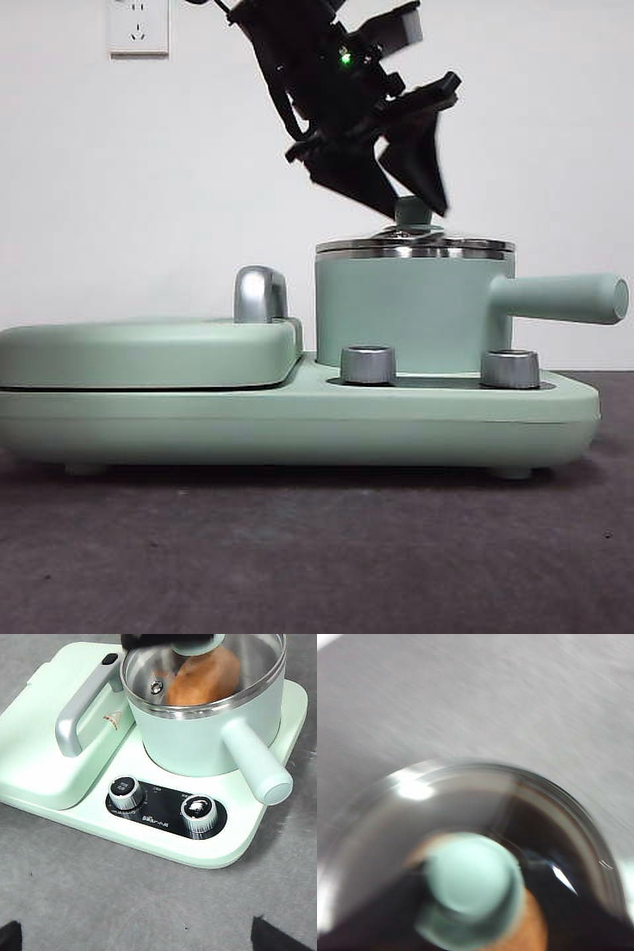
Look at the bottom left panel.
### How far in front of the tool tip does the potato @ (202, 678) sit along the approach axis, ignoring sideways offset?
Roughly 296 millimetres

### What's the lateral misalignment of the potato @ (202, 678) relative to the jaws?
63 millimetres right

### My hand camera: how far up or down to the potato @ (202, 678) from my aim?
81 millimetres up

